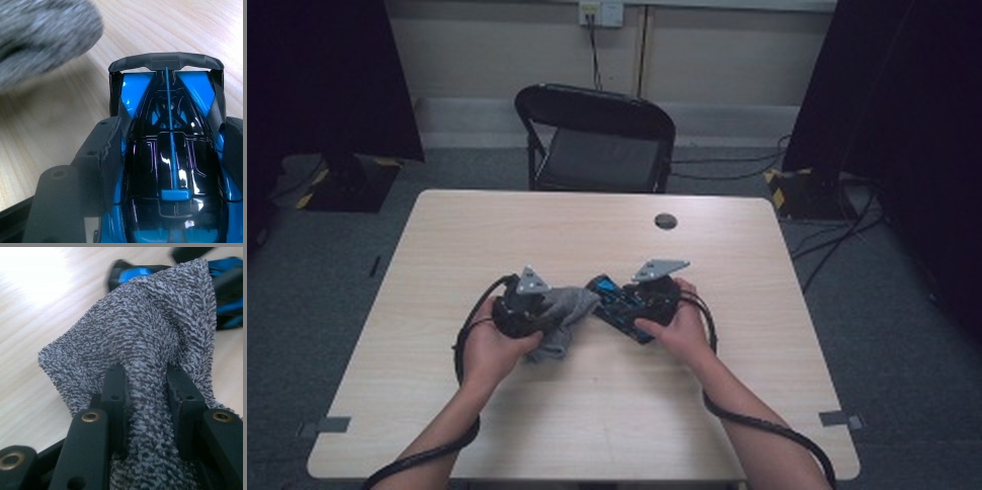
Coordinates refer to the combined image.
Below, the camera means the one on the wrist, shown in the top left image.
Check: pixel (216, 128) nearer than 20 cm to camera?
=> yep
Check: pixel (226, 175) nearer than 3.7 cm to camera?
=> nope
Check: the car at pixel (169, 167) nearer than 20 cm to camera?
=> yep
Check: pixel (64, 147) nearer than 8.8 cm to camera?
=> nope
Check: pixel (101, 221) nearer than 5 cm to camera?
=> nope
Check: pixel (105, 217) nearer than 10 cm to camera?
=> yep
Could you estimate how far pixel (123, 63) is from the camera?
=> 12.3 cm
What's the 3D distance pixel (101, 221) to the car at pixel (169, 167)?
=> 3.1 cm
